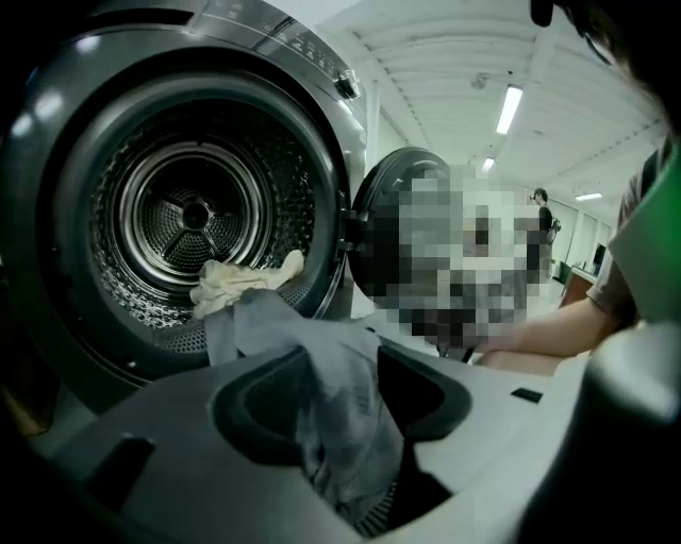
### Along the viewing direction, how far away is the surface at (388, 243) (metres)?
0.334 m

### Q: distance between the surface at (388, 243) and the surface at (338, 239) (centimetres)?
10.9 cm

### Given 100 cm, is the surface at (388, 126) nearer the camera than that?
No

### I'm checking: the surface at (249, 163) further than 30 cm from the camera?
Yes

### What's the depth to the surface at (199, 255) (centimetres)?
47.2 cm

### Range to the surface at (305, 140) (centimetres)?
21.3 cm

